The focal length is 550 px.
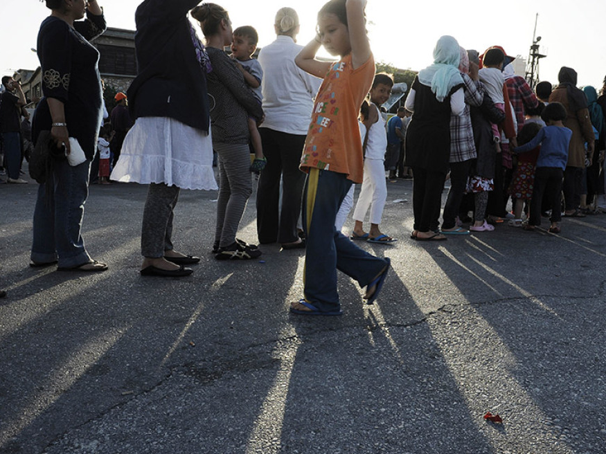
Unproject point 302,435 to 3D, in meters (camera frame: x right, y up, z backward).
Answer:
(0.00, -0.71, -1.88)

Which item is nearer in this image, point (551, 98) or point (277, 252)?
point (277, 252)

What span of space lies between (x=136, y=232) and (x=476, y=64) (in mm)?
4080

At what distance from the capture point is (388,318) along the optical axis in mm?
3139

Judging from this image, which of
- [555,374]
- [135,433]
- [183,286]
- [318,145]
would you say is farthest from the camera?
[183,286]

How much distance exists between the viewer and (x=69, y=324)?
2884 millimetres

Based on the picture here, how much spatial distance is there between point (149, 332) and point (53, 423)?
0.90 metres

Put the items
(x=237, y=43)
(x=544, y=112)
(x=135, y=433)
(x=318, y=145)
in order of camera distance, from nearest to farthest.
(x=135, y=433)
(x=318, y=145)
(x=237, y=43)
(x=544, y=112)

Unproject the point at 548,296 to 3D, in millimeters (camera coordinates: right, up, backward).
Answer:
(1634, -464, -3688)

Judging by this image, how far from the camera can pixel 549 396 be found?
2.22m

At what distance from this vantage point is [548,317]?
3.22 metres

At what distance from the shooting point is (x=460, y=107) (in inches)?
214

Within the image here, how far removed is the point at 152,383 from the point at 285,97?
3.24 meters

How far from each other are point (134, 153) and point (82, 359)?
1.58 metres

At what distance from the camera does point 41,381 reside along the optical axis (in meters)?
2.22

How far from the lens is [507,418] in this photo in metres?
2.03

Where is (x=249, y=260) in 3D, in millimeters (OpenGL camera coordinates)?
(-434, -274, -4518)

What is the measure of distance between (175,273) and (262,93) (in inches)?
79.4

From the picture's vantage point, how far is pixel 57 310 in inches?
122

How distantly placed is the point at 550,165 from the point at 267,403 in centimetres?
542

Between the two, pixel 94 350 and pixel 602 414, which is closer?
pixel 602 414

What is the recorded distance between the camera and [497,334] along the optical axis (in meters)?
2.91

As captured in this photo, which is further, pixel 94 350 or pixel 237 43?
pixel 237 43
